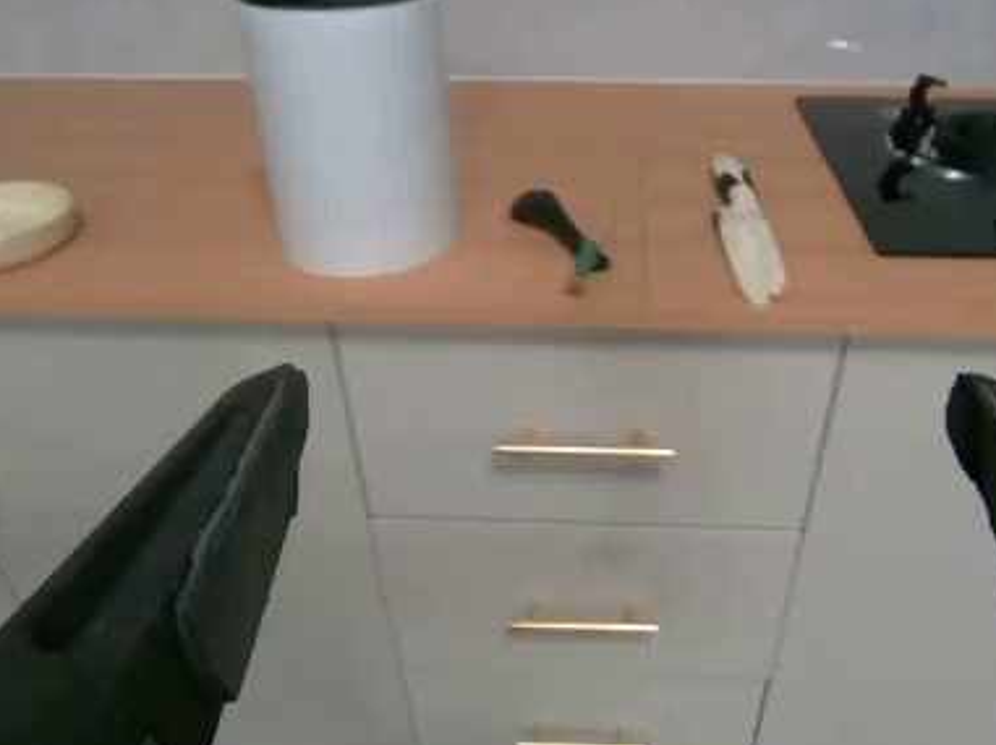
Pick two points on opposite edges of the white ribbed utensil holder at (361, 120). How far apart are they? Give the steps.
True size ≈ 12.9 cm
Edge pixels: (261, 135), (447, 108)
Size in the image = sqrt((447 - 261)^2 + (135 - 108)^2) = 188 px
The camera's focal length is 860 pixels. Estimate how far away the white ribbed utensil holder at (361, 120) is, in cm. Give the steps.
Depth = focal length * true size / size in the image = 860 * 12.9 / 188 = 59.0 cm
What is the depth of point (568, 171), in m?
0.804
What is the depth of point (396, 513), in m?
0.749
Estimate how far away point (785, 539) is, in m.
0.755
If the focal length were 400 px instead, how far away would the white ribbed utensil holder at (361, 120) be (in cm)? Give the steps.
Depth = focal length * true size / size in the image = 400 * 12.9 / 188 = 27.4 cm
